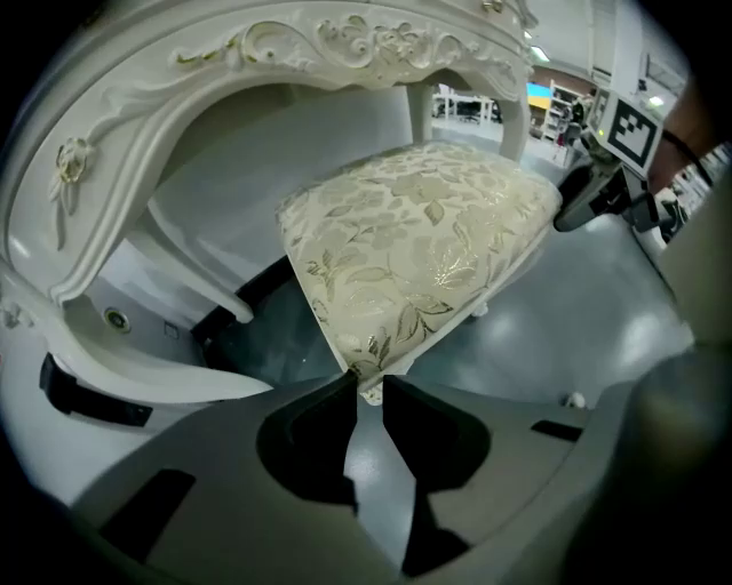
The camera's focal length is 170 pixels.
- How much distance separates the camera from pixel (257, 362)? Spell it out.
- fifty-one centimetres
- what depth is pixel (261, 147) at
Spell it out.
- thirty-five centimetres
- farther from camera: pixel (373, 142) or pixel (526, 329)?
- pixel (373, 142)
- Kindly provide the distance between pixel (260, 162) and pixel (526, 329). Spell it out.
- ninety-four centimetres
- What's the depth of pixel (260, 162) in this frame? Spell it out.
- thirty-eight centimetres
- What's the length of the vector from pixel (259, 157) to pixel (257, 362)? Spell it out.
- sixty-five centimetres
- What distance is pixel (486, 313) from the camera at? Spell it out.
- forty-seven centimetres
